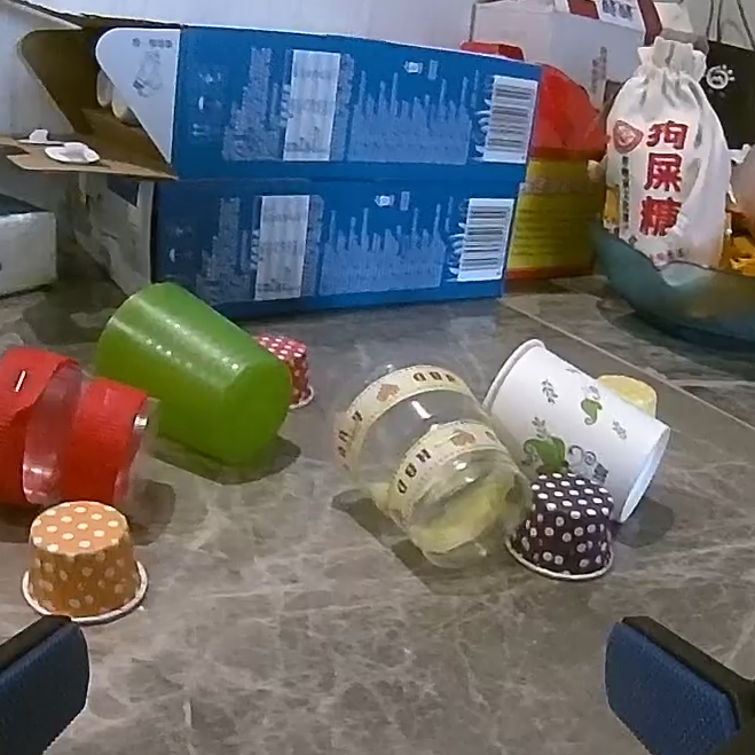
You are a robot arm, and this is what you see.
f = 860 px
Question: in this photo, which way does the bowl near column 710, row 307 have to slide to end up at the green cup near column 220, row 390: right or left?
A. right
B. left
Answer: B

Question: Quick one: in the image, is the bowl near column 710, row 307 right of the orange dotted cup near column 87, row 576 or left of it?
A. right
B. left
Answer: A

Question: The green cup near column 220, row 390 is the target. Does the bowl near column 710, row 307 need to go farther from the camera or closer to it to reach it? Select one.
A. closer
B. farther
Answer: A

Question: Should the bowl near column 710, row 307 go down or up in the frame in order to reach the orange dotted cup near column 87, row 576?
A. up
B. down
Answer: B

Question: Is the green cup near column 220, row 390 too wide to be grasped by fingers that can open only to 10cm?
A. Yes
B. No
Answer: B

